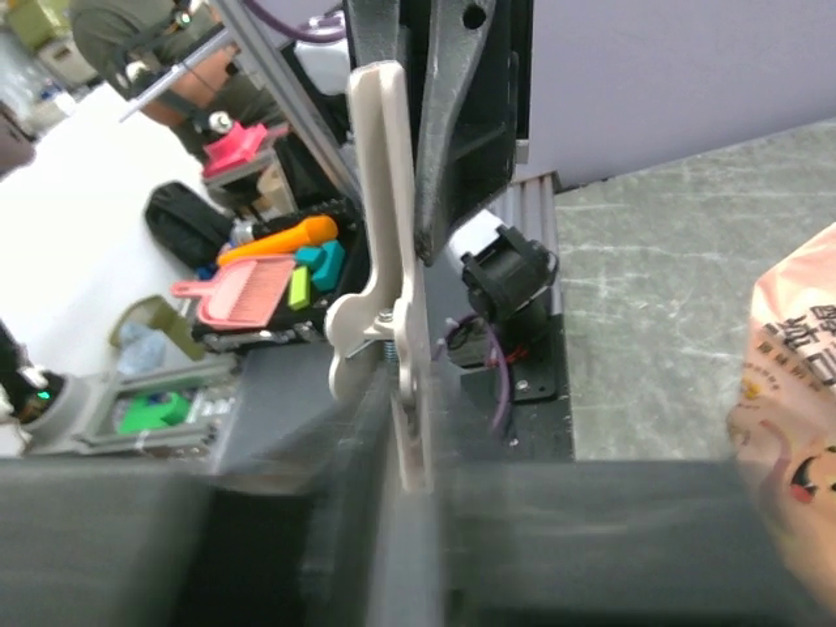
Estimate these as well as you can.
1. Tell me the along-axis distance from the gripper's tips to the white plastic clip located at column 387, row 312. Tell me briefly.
0.5 centimeters along the approach axis.
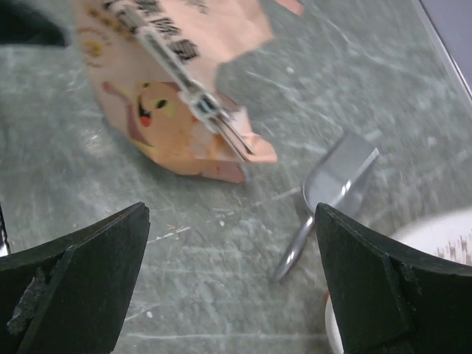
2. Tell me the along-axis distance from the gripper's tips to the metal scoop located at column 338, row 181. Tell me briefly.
18.2 centimeters along the approach axis.
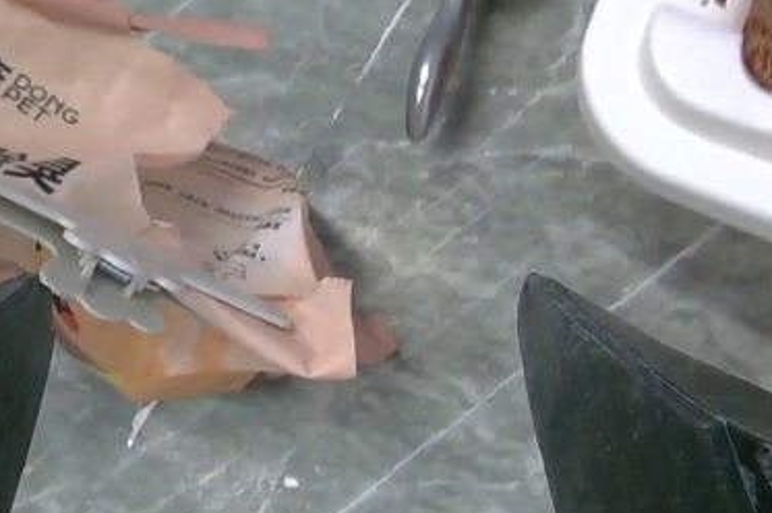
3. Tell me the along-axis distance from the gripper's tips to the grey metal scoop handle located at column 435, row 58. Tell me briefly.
22.4 centimeters along the approach axis.
